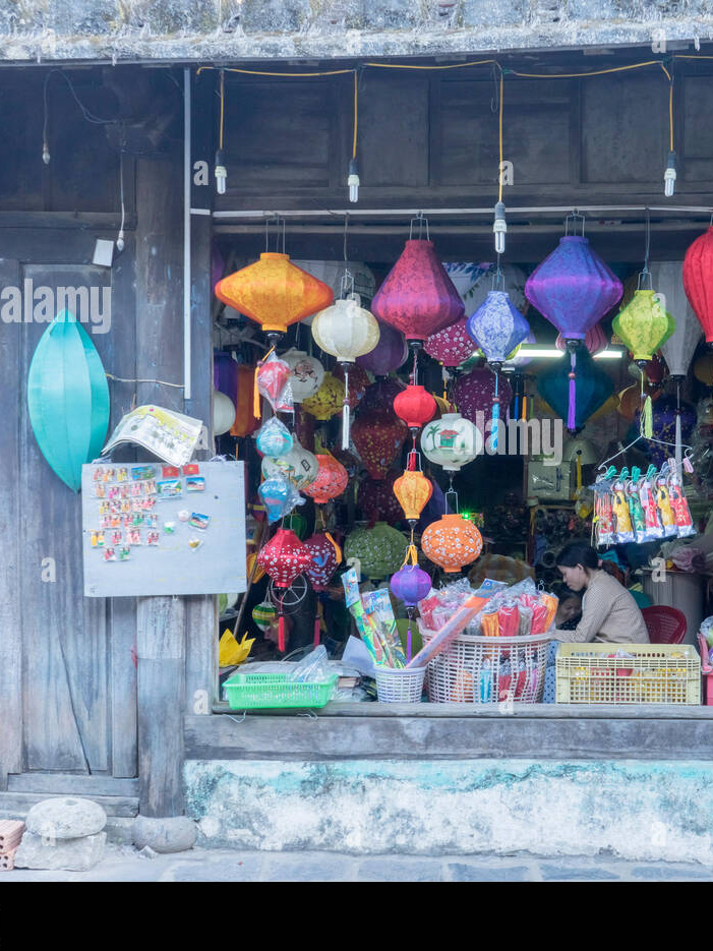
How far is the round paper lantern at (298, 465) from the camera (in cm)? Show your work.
Endpoints: (287, 453), (314, 480)
Actual span ≈ 25.1 cm
Span in pixels = √((314 - 287)² + (480 - 453)²) = 38 px
Focal length ≈ 1010 px
Distance from the camera = focal length × actual span / span in pixels = 1010 × 25.1 / 38 = 667.1 cm
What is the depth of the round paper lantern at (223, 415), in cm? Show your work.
Endpoints: (220, 391), (220, 435)
Actual span ≈ 26.8 cm
Span in pixels = 435 - 391 = 44 px
Distance from the camera = focal length × actual span / span in pixels = 1010 × 26.8 / 44 = 615.2 cm
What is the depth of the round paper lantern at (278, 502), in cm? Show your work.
Endpoints: (269, 478), (287, 514)
Actual span ≈ 25.4 cm
Span in pixels = √((287 - 269)² + (514 - 478)²) = 40 px
Distance from the camera = focal length × actual span / span in pixels = 1010 × 25.4 / 40 = 641.4 cm
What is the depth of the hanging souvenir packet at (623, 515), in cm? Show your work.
Endpoints: (618, 479), (626, 543)
Actual span ≈ 39.7 cm
Span in pixels = √((626 - 618)² + (543 - 479)²) = 64 px
Distance from the camera = focal length × actual span / span in pixels = 1010 × 39.7 / 64 = 626.5 cm
